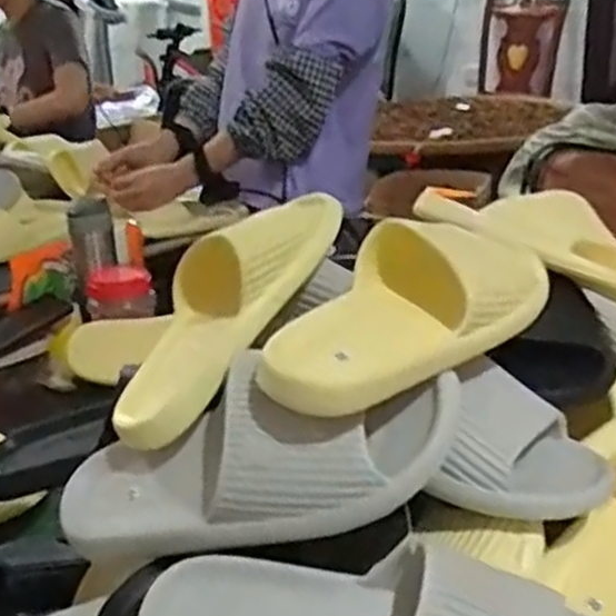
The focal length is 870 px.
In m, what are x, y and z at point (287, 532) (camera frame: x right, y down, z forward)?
(-0.013, 0.136, 0.531)

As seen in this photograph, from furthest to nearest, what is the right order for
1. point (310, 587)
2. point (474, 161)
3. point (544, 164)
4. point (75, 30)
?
point (474, 161) → point (75, 30) → point (544, 164) → point (310, 587)

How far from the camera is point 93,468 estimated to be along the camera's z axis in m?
0.615

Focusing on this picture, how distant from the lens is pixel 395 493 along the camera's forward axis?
1.688 ft

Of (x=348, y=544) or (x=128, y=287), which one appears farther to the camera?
(x=128, y=287)

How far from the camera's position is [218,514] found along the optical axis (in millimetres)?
536

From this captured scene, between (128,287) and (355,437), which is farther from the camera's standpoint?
(128,287)

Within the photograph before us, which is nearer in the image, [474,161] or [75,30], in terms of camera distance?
[75,30]

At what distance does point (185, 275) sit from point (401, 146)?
90.66 inches

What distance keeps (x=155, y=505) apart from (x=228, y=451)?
94 mm

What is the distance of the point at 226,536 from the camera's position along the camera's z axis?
54.0 cm

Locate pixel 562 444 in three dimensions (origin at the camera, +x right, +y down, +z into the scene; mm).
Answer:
(175, 94, 620)

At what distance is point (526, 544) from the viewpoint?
56.3 cm

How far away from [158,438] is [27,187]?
3.069ft

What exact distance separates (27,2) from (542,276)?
6.135 feet

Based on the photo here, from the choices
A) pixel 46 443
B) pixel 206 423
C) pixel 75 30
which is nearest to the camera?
pixel 206 423

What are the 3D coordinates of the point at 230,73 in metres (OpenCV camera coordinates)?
(-0.131, -0.396, 1.451)

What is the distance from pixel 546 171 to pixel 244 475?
1527mm

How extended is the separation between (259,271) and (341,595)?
22.5 cm

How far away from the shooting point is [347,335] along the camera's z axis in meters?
0.554

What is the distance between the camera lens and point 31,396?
3.704ft

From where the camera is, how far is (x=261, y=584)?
1.701ft

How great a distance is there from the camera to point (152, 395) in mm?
604
